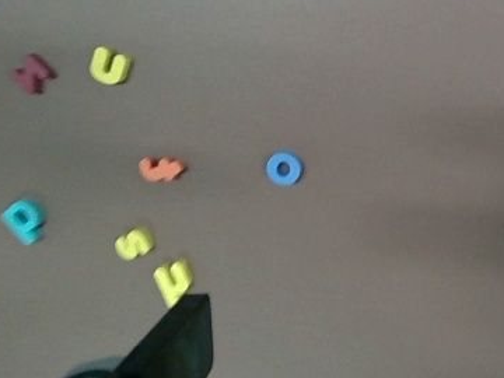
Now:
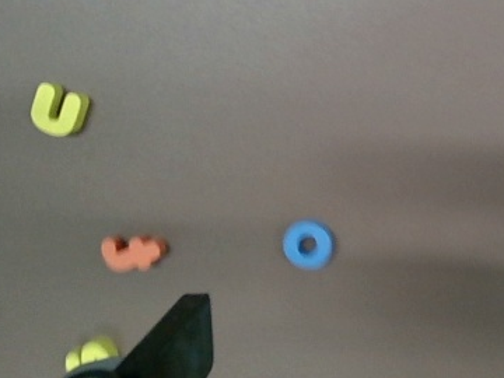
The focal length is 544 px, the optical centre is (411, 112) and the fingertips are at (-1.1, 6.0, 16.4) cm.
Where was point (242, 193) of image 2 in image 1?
[239, 130]
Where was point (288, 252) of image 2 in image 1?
[269, 172]
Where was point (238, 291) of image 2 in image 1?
[234, 199]
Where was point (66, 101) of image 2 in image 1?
[115, 60]
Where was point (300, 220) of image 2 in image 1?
[280, 151]
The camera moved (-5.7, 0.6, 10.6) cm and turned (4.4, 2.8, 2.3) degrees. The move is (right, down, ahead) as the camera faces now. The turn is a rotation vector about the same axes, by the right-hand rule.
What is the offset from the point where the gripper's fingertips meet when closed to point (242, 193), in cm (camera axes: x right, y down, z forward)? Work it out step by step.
Same point in image 1: (239, 130)
Lens distortion: small
With the camera's turn undone = (239, 130) rotated by (-4.4, -2.8, -2.3) degrees = (210, 180)
Shift in x = 210 − 242 = -32 px
Pixels from centre = 210 − 411 = -201 px
Depth = (focal length × move right − pixels from centre × move ahead) ÷ shift = (544 × (-5.7) − (-201) × 10.6) ÷ (-32) = (-3100.8 − (-2130.6)) ÷ (-32) = -970.2 ÷ (-32) = 30.3 cm
Right of the camera = (x − centre x) × depth ÷ focal length = (242 − 411) × 30.3 ÷ 544 = -9.4 cm
Down from the camera = (y − centre y) × depth ÷ focal length = (193 − 112) × 30.3 ÷ 544 = 4.5 cm
From the fingertips = (right, down, depth) − fingertips = (-9.4, 4.5, 30.3) − (-1.1, 6.0, 16.4) = (-8.3, -1.5, 13.9) cm
Would closing now pinch that exact spot? no
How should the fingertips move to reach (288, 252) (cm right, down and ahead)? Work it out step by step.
Same point in image 1: (269, 172)
Lens distortion: small
With the camera's turn undone = (269, 172) rotated by (-4.4, -2.8, -2.3) degrees = (242, 222)
Shift in x = 242 − 288 = -46 px
Pixels from centre = 242 − 411 = -169 px
Depth = (focal length × move right − pixels from centre × move ahead) ÷ shift = (544 × (-5.7) − (-169) × 10.6) ÷ (-46) = (-3100.8 − (-1791.4)) ÷ (-46) = -1309.4 ÷ (-46) = 28.5 cm
Right of the camera = (x − centre x) × depth ÷ focal length = (288 − 411) × 28.5 ÷ 544 = -6.4 cm
Down from the camera = (y − centre y) × depth ÷ focal length = (252 − 112) × 28.5 ÷ 544 = 7.3 cm
From the fingertips = (right, down, depth) − fingertips = (-6.4, 7.3, 28.5) − (-1.1, 6.0, 16.4) = (-5.3, 1.3, 12.1) cm
Would closing now pinch that exact spot? no
